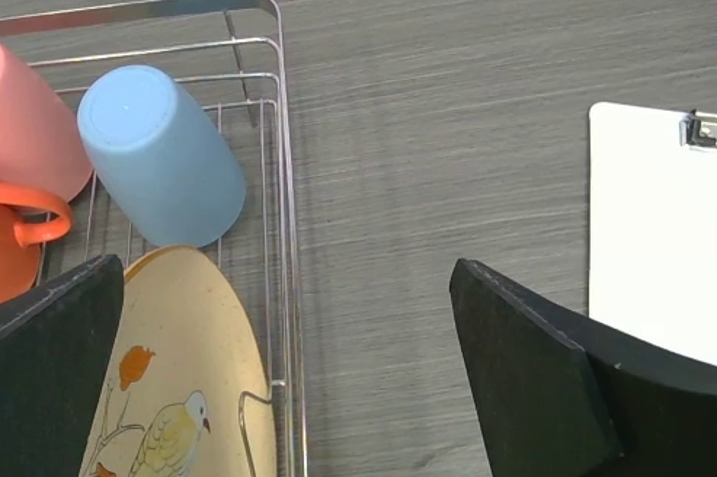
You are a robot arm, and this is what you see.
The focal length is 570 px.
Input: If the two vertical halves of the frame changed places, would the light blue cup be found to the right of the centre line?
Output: yes
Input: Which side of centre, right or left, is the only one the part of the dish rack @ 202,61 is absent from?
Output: right
